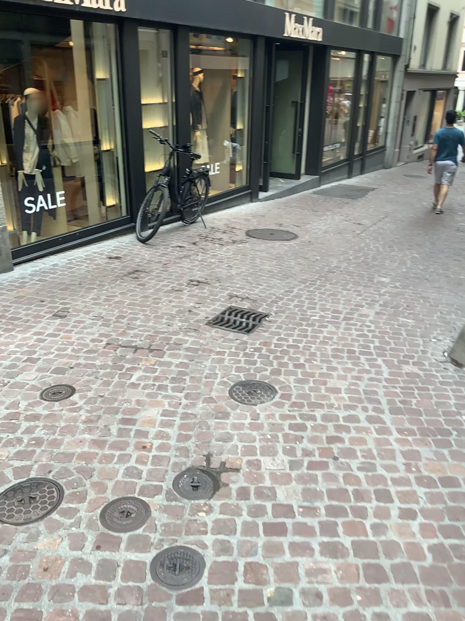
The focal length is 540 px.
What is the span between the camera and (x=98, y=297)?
4.73 meters

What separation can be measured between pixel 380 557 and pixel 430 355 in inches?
77.1

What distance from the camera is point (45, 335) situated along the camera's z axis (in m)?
3.94

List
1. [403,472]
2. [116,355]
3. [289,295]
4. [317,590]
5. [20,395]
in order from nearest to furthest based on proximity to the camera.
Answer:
1. [317,590]
2. [403,472]
3. [20,395]
4. [116,355]
5. [289,295]

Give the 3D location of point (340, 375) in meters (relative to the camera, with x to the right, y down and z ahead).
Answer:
(0.69, 0.42, 3.44)

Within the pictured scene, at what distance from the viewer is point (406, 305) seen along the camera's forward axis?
4652 millimetres

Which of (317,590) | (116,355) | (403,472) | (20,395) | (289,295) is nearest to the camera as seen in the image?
(317,590)

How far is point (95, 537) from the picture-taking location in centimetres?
213

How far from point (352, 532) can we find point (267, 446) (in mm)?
662

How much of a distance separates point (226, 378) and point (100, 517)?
1.35m

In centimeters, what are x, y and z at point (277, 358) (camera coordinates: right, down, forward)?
(31, 33, 369)

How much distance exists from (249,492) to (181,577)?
53 cm

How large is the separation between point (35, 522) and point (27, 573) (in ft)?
0.87

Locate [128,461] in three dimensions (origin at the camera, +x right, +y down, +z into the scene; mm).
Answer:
(-498, 723, 2580)

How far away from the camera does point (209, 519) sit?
2235 millimetres

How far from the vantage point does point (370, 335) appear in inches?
160

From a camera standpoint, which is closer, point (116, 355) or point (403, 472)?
point (403, 472)

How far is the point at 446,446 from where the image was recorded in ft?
8.88

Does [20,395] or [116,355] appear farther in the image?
[116,355]

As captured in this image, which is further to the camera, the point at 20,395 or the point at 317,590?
the point at 20,395

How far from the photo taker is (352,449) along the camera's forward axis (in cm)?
269

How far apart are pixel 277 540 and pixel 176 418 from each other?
1.00 meters

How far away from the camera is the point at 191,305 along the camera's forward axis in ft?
15.2
